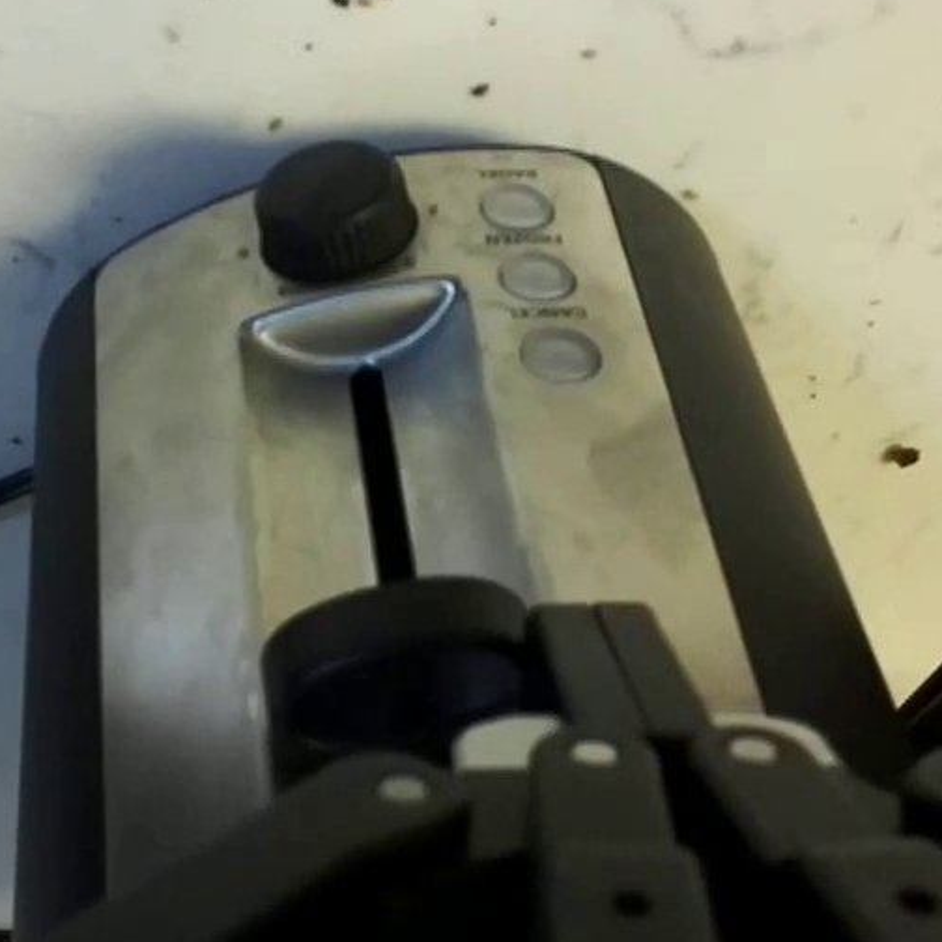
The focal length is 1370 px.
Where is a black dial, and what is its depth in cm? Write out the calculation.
Location: (339, 212)
Opposite edges: (259, 227), (411, 197)
Apparent span = √((411 - 259)² + (227 - 197)²) = 155 px
Physical span ≈ 2.7 cm
Distance from the camera = focal length · physical span / apparent span = 1370 · 2.7 / 155 = 23.9 cm
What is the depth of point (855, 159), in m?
0.29
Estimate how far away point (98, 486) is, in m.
0.23
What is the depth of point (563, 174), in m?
0.26
